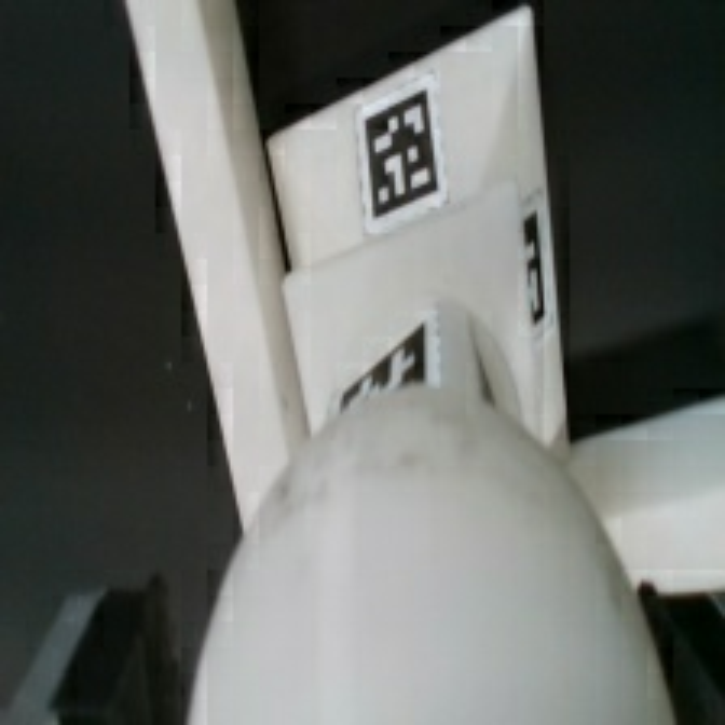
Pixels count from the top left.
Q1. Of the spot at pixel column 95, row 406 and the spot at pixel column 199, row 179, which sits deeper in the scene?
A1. The spot at pixel column 95, row 406, it's more distant.

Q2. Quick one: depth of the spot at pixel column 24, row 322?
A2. It's about 202 millimeters away.

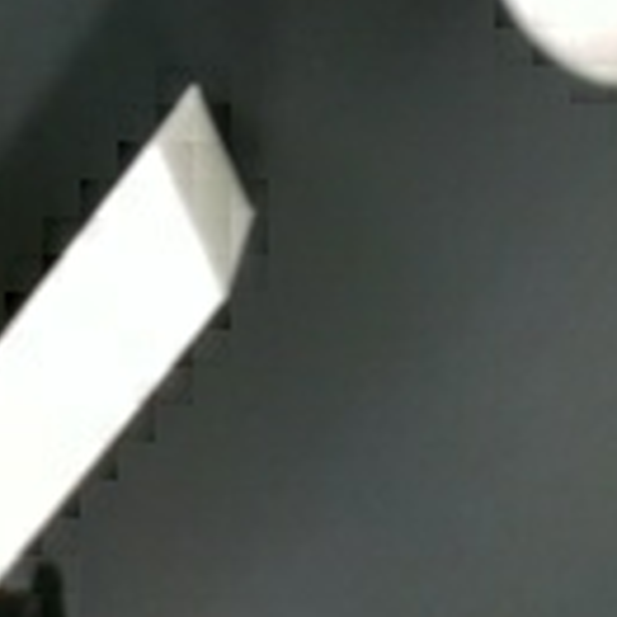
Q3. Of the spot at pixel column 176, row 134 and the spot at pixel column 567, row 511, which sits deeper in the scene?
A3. The spot at pixel column 567, row 511, it's more distant.

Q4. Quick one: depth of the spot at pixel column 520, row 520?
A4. It's about 178 millimeters away.

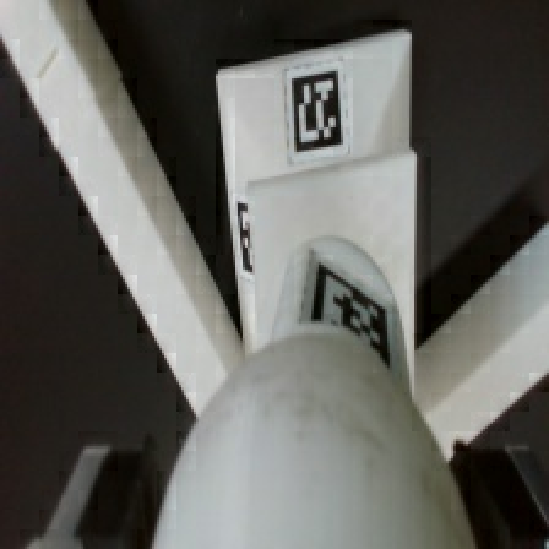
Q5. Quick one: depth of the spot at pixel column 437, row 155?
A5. It's about 191 millimeters away.

